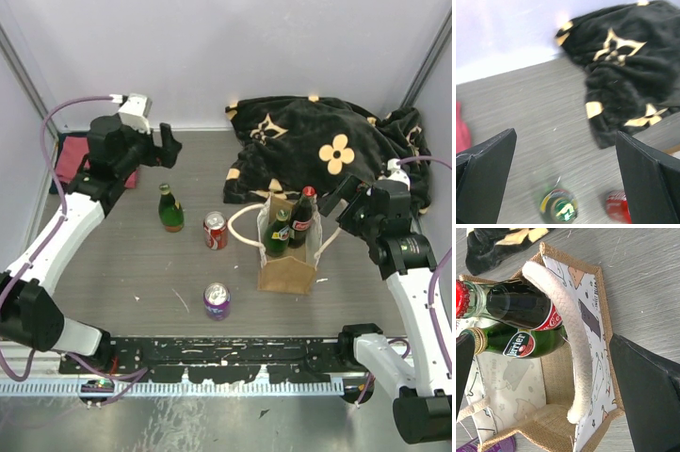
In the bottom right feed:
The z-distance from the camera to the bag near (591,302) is 12.4 in.
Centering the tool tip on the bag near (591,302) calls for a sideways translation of 2.5 in right.
